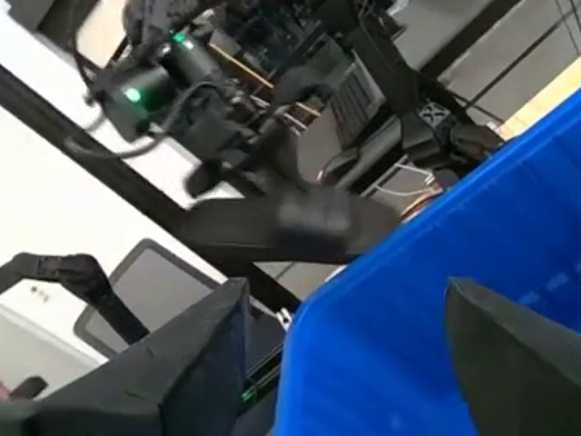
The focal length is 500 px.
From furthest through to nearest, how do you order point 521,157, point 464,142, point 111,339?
point 111,339 > point 464,142 > point 521,157

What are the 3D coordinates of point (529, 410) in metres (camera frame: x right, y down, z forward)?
(0.035, 0.028, 0.073)

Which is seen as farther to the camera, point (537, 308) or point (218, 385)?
point (537, 308)

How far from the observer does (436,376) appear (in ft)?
1.842

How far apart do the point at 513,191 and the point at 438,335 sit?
0.178 metres

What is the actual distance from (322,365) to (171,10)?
376mm

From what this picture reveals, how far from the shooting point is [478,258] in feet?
1.562

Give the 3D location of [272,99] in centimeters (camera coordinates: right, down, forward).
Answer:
(-1.9, -12.4, 52.6)

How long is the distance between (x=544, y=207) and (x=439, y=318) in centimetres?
15.5

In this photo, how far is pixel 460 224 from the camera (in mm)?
461

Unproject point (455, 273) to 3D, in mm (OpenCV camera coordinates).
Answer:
(162, 54, 488)

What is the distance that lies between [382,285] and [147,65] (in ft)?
1.033

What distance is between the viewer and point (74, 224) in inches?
124.70

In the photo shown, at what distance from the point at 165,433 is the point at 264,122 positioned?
46.3 centimetres

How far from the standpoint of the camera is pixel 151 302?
1995 mm

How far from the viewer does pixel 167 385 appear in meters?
0.063

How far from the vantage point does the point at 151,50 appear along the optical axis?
1.578 ft

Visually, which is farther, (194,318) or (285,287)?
(285,287)

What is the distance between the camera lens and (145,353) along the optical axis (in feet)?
0.235

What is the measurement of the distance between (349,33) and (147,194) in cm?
36.1

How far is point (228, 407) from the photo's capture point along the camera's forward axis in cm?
8.8

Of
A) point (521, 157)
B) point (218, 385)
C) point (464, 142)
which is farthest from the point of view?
point (464, 142)
